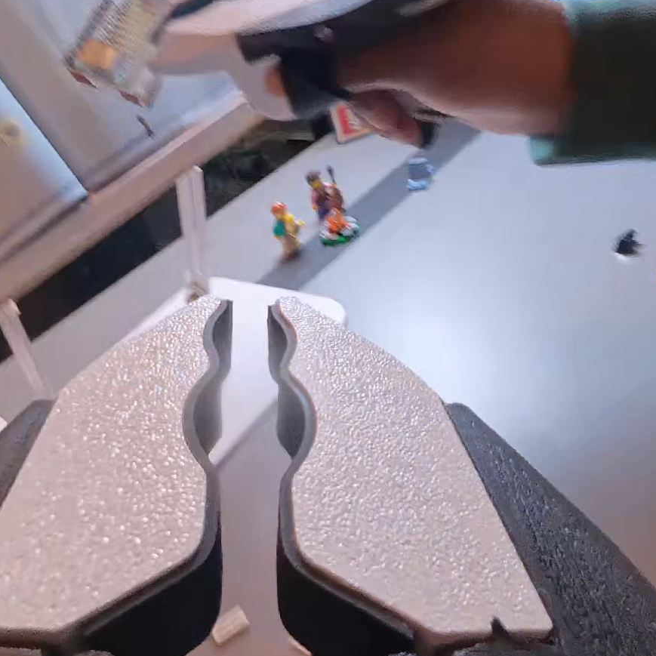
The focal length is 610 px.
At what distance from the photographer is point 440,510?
3.12 inches

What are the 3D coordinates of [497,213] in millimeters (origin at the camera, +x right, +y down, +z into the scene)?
(123, -87, 484)

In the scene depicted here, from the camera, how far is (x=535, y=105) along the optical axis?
272 millimetres

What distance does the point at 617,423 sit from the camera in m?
0.307

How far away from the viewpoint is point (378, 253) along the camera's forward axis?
48.5cm

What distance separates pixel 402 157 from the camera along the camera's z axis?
2.013 ft

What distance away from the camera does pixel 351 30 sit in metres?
0.230

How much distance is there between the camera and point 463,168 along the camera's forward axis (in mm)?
557

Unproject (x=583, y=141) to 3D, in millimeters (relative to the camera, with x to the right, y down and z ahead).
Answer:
(107, -80, 282)

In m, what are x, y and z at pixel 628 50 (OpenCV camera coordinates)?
(0.115, -0.109, 0.260)

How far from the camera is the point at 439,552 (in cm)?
7.4

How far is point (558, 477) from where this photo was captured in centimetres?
29.0
